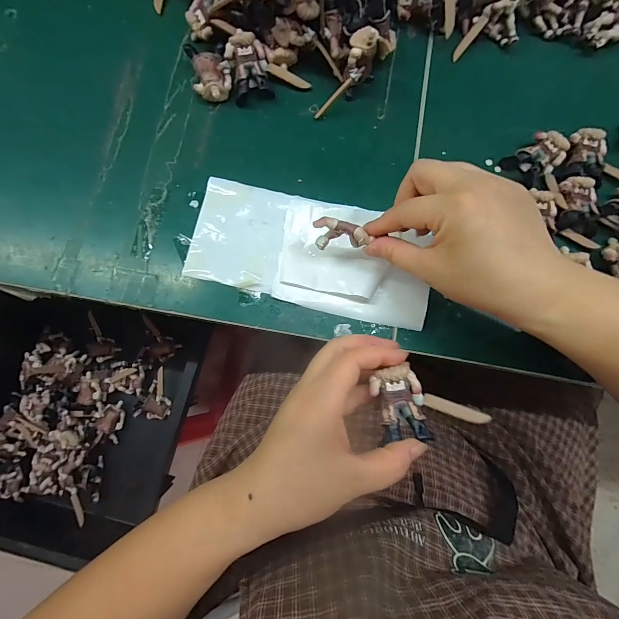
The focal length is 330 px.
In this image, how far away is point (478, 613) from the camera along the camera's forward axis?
0.177m

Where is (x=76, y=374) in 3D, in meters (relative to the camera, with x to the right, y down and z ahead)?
(-0.351, 0.097, 0.490)

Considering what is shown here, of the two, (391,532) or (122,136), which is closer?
(391,532)

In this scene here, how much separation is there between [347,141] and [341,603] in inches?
14.13

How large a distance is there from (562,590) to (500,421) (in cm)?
24.3

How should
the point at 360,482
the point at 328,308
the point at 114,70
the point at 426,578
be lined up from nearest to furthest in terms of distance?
1. the point at 360,482
2. the point at 426,578
3. the point at 328,308
4. the point at 114,70

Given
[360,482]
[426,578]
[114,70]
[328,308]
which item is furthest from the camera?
[114,70]

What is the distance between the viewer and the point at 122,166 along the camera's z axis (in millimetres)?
310

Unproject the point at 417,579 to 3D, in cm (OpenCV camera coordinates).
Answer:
(7.1, 17.8, 21.4)

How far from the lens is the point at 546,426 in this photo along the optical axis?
0.409 meters

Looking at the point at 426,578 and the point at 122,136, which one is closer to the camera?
the point at 426,578

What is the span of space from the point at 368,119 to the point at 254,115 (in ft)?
0.373

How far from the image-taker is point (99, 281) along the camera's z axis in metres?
0.290

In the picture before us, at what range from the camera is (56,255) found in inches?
11.53

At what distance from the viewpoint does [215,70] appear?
30.9 centimetres

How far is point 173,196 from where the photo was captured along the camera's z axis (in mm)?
307

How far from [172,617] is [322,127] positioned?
1.354ft

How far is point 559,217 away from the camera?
0.992 feet

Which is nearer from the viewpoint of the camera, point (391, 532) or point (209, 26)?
point (391, 532)

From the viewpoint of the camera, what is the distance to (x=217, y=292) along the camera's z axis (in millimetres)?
291

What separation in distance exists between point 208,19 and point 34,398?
21.30 inches

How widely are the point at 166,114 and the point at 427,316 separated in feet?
1.042

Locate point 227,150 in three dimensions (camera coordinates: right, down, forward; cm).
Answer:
(-8.0, -15.5, 31.7)
